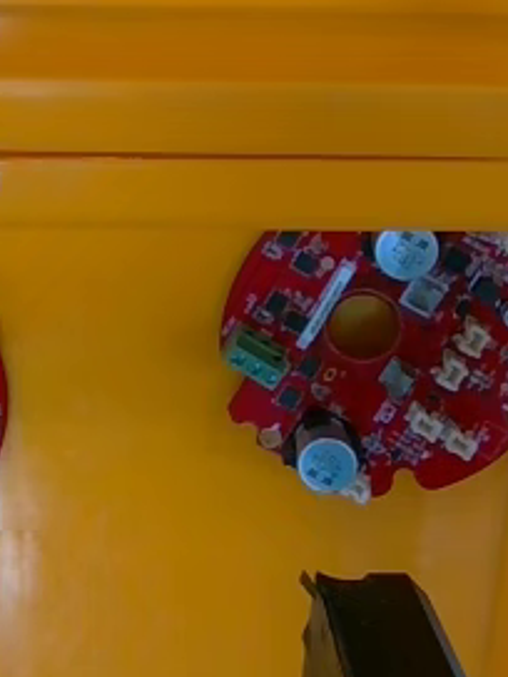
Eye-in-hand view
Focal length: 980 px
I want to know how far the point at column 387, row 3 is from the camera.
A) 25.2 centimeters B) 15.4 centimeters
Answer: A) 25.2 centimeters
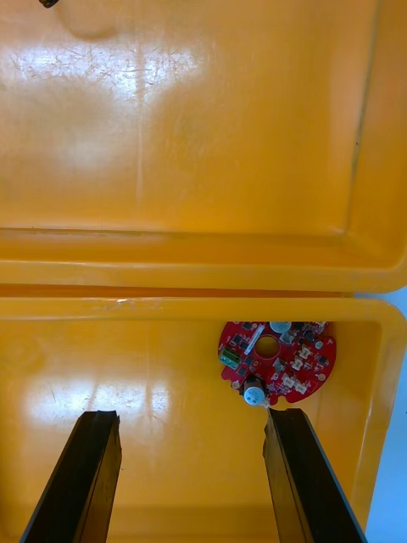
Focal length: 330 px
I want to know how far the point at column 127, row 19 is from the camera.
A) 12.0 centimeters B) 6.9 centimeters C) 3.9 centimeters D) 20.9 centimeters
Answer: D) 20.9 centimeters
